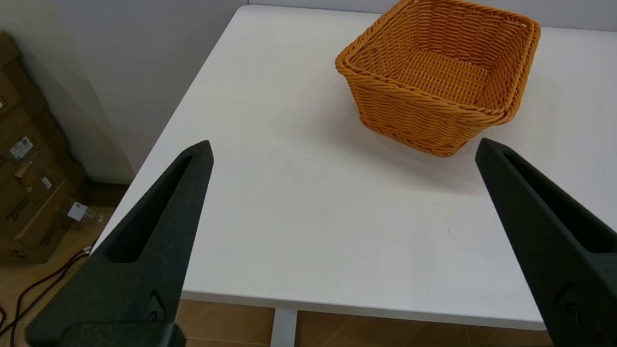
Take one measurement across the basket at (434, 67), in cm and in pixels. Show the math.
Real span ≈ 19.2 cm
Edges: (347, 46), (521, 97)
Apparent span = √((521 - 347)² + (97 - 46)²) = 181 px
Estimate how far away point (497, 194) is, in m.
0.108
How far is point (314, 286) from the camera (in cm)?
29.3
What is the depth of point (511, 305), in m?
0.290
